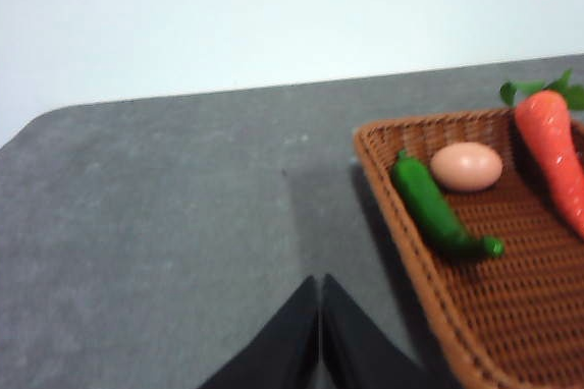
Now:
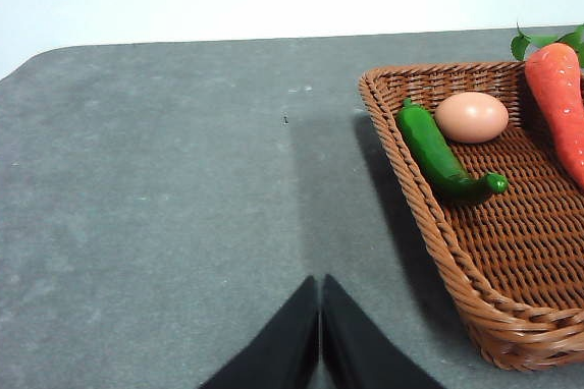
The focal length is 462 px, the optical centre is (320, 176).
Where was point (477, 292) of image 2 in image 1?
[479, 375]
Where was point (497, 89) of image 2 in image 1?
[490, 135]
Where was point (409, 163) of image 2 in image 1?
[406, 228]
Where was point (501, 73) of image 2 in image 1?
[493, 120]
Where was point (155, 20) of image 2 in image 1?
[153, 76]
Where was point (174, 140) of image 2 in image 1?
[175, 201]
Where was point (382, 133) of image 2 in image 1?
[378, 195]
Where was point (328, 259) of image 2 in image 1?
hidden
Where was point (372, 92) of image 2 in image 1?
[366, 149]
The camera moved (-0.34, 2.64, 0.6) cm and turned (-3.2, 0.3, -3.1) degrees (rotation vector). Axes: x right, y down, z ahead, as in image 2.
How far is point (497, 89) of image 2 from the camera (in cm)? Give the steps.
Same point in image 1: (490, 135)
Lens distortion: small
With the camera's turn undone = (490, 135) rotated by (3.2, -0.3, 3.1) degrees = (491, 118)
Parallax in y = 118 - 89 = 29 px
Pixels from centre = 118 - 176 = -58 px
Depth = (focal length * move down - pixels from centre * move ahead) / parallax = (462 * 2.64 - (-58) * 0.6) / 29 = (1219.68 - (-34.8)) / 29 = 1254.48 / 29 = 43.3 cm
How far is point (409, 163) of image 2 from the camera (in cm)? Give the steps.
Same point in image 1: (406, 228)
Lens distortion: small
With the camera's turn undone = (406, 228) rotated by (3.2, -0.3, 3.1) degrees = (401, 206)
Parallax in y = 206 - 163 = 43 px
Pixels from centre = 206 - 176 = 30 px
Depth = (focal length * move down - pixels from centre * move ahead) / parallax = (462 * 2.64 - 30 * 0.6) / 43 = (1219.68 - 18) / 43 = 1201.68 / 43 = 27.9 cm
